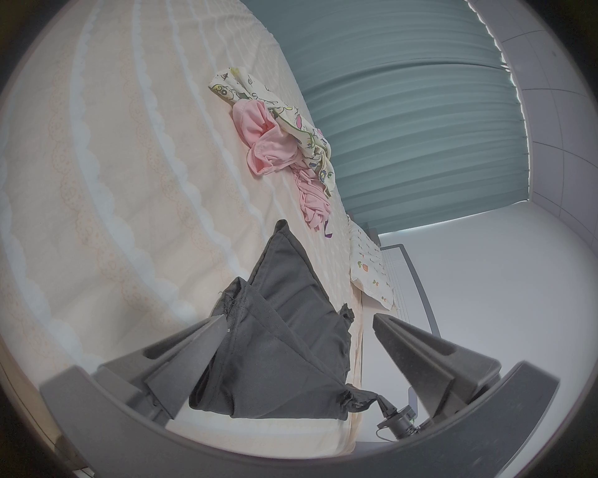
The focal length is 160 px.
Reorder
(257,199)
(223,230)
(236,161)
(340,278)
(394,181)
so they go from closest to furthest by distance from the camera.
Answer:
(223,230)
(236,161)
(257,199)
(340,278)
(394,181)

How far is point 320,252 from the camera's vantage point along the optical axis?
1.541 feet

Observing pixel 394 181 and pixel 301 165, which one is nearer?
pixel 301 165

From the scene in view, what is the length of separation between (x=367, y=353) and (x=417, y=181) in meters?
1.529

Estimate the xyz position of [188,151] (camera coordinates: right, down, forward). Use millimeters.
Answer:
(-116, -93, 138)

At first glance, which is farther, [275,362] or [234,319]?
[275,362]

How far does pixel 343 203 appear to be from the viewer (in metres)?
1.666

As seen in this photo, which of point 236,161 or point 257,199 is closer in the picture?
point 236,161

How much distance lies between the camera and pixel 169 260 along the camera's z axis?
0.110 meters

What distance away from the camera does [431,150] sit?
1.106 metres

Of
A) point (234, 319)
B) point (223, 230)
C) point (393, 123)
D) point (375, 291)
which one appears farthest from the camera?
point (393, 123)

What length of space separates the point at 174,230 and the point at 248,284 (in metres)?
0.099

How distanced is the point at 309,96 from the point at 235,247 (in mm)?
1631

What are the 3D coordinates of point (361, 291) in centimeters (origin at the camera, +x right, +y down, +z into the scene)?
(43.6, 36.4, 105.2)

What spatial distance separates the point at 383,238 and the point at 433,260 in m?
0.599

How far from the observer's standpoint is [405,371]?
0.169 feet

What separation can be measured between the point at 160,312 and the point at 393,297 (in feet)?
3.662

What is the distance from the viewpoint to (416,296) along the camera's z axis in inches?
33.58

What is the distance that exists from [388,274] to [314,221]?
1.004 m

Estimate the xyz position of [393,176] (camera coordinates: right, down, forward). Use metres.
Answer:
(0.911, -0.598, 1.355)

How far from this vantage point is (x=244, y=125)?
0.211 meters

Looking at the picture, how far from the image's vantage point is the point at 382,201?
4.994ft

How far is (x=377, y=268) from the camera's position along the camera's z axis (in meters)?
0.990
